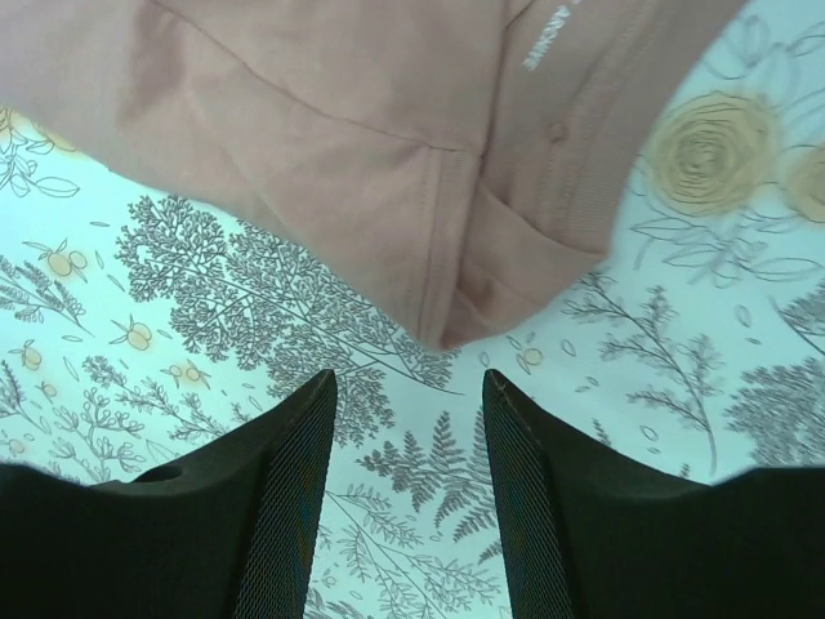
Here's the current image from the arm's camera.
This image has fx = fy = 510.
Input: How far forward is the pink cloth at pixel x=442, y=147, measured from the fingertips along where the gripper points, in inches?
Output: Approx. 3 inches.
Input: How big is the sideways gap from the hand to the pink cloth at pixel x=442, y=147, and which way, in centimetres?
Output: It comes to 1 centimetre right.
